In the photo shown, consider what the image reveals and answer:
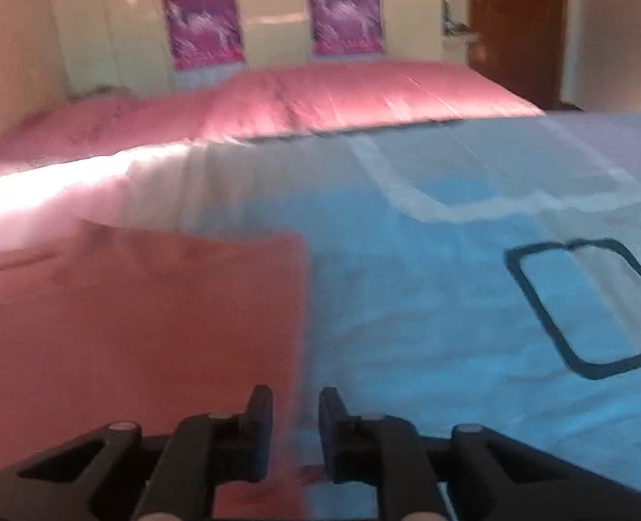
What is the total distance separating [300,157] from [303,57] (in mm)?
2210

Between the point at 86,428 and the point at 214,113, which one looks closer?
the point at 86,428

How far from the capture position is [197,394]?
204 millimetres

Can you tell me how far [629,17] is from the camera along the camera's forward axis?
6.732 ft

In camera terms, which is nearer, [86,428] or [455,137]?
[86,428]

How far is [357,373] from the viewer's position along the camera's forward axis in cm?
21.0

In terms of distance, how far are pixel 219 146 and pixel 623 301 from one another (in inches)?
15.13

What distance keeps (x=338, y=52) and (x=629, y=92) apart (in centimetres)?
192.3

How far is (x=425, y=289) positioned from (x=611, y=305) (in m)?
0.121

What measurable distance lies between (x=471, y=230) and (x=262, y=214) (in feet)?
0.499

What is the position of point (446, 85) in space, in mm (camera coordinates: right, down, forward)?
(451, -623, 1469)

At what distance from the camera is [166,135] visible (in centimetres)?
127.0

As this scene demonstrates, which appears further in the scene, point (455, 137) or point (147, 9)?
point (147, 9)

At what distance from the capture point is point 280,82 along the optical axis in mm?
1582

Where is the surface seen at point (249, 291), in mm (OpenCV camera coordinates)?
(-42, 18, 263)

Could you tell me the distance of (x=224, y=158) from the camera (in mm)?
415

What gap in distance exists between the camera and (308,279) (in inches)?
10.58

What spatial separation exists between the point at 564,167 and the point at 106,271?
0.406 metres

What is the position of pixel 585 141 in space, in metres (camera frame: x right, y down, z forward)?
(0.303, -0.140, 0.435)

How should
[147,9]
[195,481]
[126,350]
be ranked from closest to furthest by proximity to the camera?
[195,481], [126,350], [147,9]

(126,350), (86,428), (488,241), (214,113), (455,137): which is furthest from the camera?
(214,113)

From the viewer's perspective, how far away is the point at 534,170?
1.222 feet

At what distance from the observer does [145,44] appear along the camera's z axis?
217.8 cm
